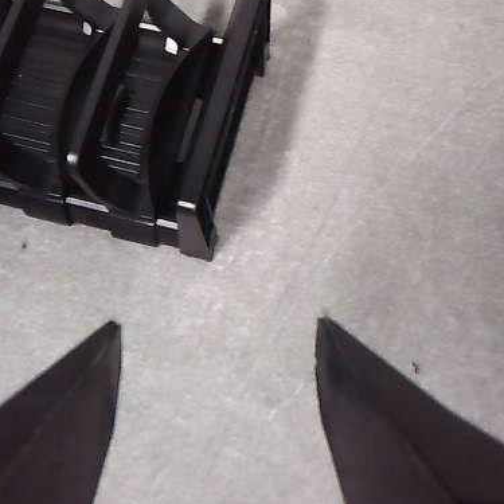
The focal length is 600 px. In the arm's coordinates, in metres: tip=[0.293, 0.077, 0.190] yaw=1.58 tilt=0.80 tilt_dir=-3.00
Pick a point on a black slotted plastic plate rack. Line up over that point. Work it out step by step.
Black slotted plastic plate rack: at (65, 112)
Spot straight below the gripper: (258, 408)
Error right in the image ≈ -0.091 m
Error up in the image ≈ 0.133 m
Image right, in the arm's axes = (cos(yaw), sin(yaw)) = (cos(1.58), sin(1.58)) = (-0.009, 1.000)
Image up, in the arm's axes = (-sin(yaw), cos(yaw)) = (-1.000, -0.009)
Move = error right · image right + error up · image up = -0.091 · (-0.009, 1.000) + 0.133 · (-1.000, -0.009) = (-0.132, -0.092) m
Target = tip + move = (0.293, 0.077) + (-0.132, -0.092) = (0.161, -0.015) m
Distance to move = √((-0.132)² + (-0.092)²) = 0.161 m
Lined up to begin with (within 0.02 m)? 0.161 ≥ 0.02, so no
